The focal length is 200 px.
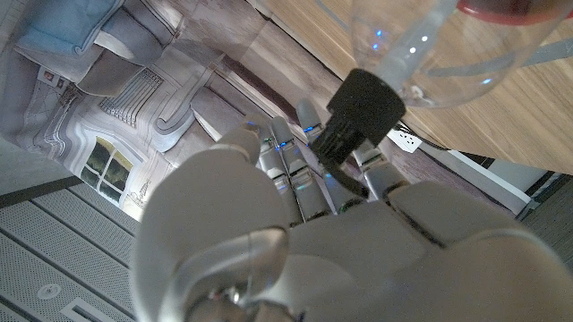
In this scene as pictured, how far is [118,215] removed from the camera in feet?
4.87

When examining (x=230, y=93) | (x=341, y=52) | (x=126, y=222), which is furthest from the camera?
(x=126, y=222)

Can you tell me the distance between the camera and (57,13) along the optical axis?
0.59m

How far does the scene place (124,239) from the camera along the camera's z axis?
4.549 ft

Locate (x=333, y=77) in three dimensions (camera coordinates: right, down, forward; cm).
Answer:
(17.0, -28.1, 67.2)

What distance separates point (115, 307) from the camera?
1.07m

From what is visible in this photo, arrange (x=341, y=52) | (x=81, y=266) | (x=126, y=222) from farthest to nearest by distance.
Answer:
(x=126, y=222) → (x=81, y=266) → (x=341, y=52)

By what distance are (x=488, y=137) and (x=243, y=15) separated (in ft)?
2.32

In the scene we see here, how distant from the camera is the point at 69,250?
1.14 meters

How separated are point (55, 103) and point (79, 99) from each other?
11.3 cm

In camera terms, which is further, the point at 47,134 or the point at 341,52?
the point at 47,134

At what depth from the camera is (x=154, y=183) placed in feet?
2.28

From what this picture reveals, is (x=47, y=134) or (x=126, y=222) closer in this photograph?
(x=47, y=134)

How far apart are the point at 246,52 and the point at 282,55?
115 millimetres

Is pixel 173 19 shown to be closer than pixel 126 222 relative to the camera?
Yes

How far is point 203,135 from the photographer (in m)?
0.63

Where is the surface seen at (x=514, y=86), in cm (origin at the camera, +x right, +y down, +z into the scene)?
(28.2, -9.2, 24.4)

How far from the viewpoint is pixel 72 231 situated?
1231 millimetres

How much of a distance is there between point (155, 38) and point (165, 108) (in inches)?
9.68

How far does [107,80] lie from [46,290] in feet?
3.38

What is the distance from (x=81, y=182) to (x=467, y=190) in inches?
89.27

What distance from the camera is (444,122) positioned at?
0.44 meters

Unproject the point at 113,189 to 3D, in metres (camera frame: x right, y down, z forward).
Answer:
(-0.630, 0.073, 0.738)
